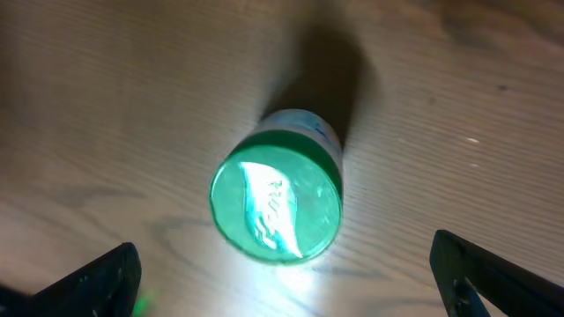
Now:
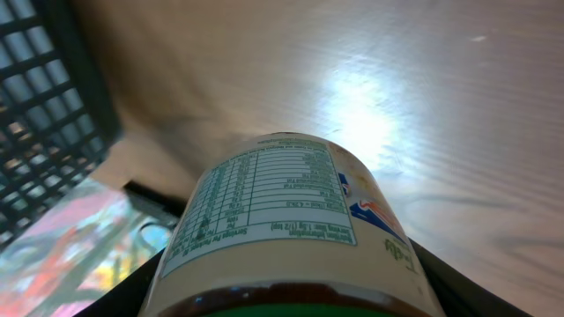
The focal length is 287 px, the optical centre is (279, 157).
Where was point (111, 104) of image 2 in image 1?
out of view
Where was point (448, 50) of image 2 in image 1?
[438, 150]
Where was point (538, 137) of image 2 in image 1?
[511, 240]
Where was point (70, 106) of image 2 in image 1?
out of view
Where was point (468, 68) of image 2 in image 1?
[455, 169]
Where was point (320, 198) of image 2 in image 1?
moved
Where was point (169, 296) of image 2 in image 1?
on the gripper
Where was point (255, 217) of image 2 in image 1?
moved
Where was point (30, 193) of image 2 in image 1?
out of view
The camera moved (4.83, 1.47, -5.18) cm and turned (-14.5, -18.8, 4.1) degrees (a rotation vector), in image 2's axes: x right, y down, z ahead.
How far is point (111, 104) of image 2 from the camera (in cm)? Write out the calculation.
In image 1: out of view, so can't triangulate
Depth by eye ≈ 40.8 cm
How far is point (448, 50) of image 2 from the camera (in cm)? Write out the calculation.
In image 1: (438, 150)
Lens distortion: small
Corrected for the turn = (438, 150) rotated by (14.5, 18.8, -4.1) degrees = (606, 40)
Shift in x = 606 - 448 = 158 px
Pixels from centre = 606 - 279 = 327 px
Depth = (focal length * move right - pixels from centre * move ahead) / shift = (287 * 4.83 - 327 * (-5.18)) / 158 = (1386.21 - (-1693.86)) / 158 = 3080.07 / 158 = 19.5 cm
